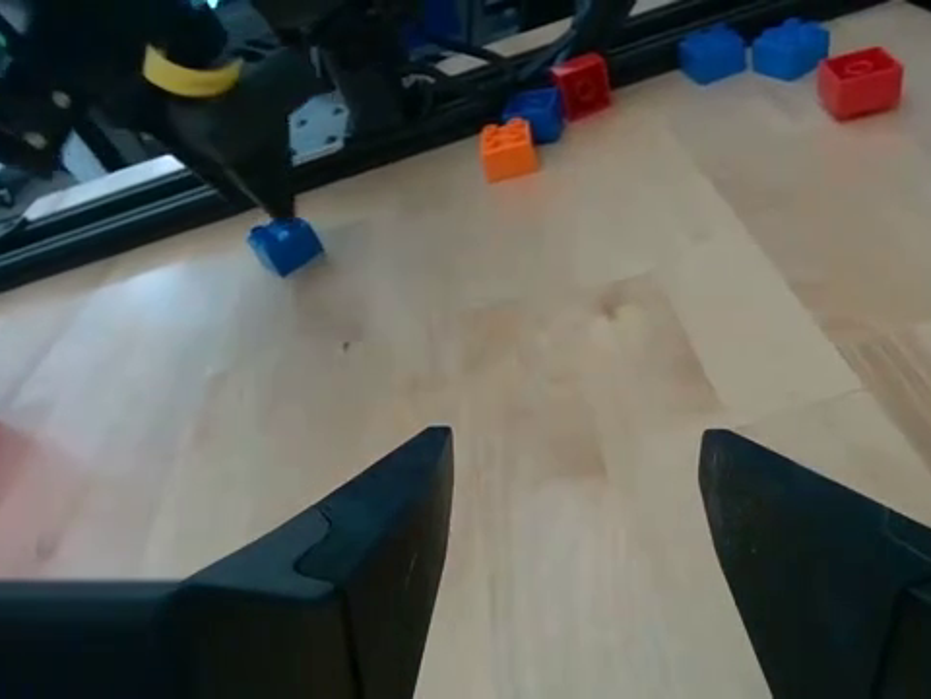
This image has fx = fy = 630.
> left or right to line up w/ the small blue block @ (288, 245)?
Left for the small blue block @ (288, 245).
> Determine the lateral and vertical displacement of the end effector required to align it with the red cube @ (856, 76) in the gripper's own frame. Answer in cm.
You'd move 16.0 cm right and 8.1 cm up.
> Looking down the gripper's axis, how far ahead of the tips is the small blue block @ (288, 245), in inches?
I'd say 10.7 in.
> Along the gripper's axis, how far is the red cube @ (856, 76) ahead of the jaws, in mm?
254 mm in the pointing direction.
